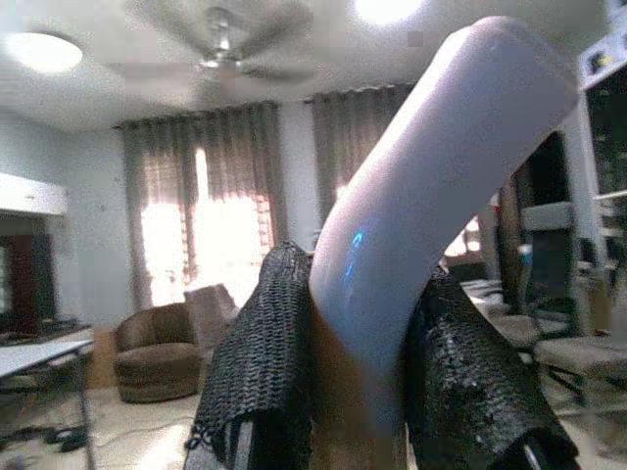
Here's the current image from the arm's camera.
What's the length of the vector from point (407, 223) to point (485, 326)? Give it in millimeters.
=> approx. 22 mm
Under 32 mm from the camera, point (407, 223)?
=> no
From the camera, how far is point (445, 63)? Give it in millimeters.
=> approx. 69 mm
Roughly how far is point (445, 63) from point (534, 103) in the actual scene? Give it in millimeters.
=> approx. 16 mm
What is the distance between the camera and point (385, 349)? Give it in millimeters.
=> approx. 69 mm
Checking: how far is point (474, 35) from my camera right now? Give it in millimeters.
=> approx. 67 mm
